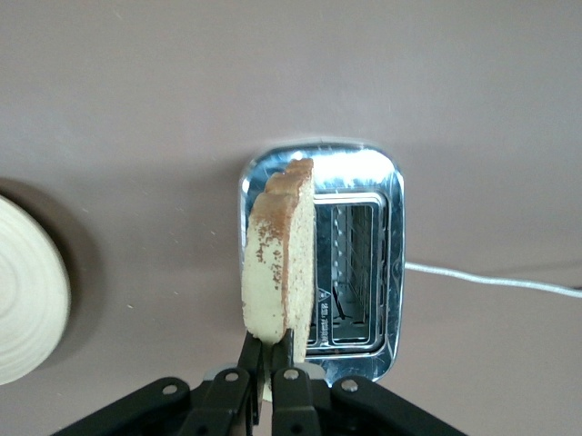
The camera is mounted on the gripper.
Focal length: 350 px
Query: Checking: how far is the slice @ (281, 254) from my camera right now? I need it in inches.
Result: Approx. 5 inches
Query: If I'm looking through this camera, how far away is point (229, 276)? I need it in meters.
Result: Approx. 0.52 meters
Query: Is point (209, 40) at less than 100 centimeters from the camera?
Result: Yes
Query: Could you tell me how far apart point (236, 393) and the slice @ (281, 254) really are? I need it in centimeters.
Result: Approx. 5 centimeters
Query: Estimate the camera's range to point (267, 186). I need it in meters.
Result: Approx. 0.18 meters
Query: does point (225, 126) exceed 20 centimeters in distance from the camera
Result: Yes
